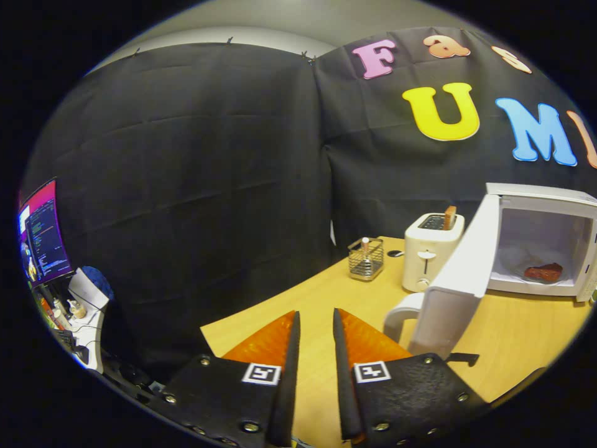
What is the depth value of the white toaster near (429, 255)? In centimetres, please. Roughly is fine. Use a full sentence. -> From the lens, the white toaster near (429, 255) is about 33 cm away.
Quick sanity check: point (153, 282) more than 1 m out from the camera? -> No
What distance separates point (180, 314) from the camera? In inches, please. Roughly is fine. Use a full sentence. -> The estimated depth of point (180, 314) from the camera is 25 in.
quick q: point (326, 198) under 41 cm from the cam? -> No
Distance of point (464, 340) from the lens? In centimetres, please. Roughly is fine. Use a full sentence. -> Measured from the camera, point (464, 340) is 20 cm away.
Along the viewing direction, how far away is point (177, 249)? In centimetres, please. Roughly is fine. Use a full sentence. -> Point (177, 249) has a depth from the camera of 63 cm.
